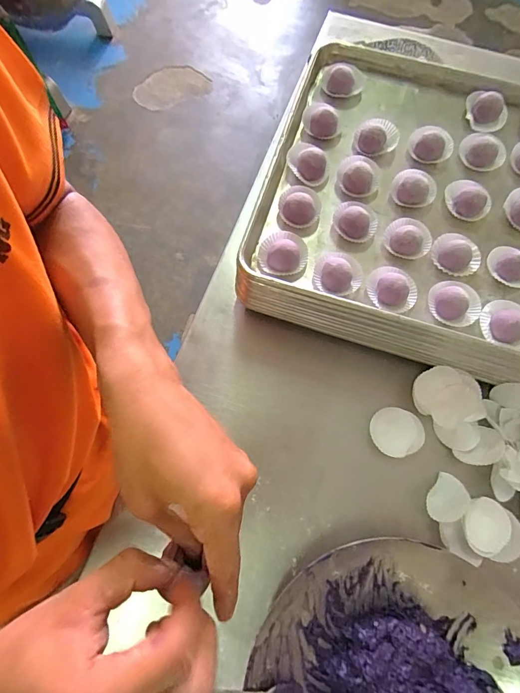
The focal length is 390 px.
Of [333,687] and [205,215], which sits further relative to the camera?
[205,215]

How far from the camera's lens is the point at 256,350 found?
554 millimetres

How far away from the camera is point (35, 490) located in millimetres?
305

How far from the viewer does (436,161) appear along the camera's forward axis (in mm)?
534

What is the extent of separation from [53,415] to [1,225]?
143 millimetres

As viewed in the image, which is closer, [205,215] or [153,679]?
[153,679]

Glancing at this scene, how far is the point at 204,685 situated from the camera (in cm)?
17.8

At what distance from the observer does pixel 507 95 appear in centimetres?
57.0

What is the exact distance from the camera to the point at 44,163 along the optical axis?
0.284 metres

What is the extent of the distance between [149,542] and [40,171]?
42.4 cm

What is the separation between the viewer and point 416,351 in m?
0.502

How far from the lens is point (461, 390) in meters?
0.495

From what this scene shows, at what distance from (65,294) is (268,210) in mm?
306

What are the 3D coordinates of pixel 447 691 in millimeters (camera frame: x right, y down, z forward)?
(192, 353, 397)

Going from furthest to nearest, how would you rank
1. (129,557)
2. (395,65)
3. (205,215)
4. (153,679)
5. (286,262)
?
1. (205,215)
2. (395,65)
3. (286,262)
4. (129,557)
5. (153,679)

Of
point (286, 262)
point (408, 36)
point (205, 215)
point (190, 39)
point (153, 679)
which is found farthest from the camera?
point (190, 39)

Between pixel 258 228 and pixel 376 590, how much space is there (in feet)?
1.526

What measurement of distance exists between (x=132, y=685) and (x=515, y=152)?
0.698 m

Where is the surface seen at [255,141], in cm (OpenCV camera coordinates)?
(-2.1, -89.4, 169.1)

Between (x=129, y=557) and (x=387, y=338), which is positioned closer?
(x=129, y=557)

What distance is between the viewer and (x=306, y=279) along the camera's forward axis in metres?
0.486

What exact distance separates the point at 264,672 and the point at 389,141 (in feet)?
2.153

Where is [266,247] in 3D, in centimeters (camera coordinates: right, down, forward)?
(0.8, -12.3, 48.0)
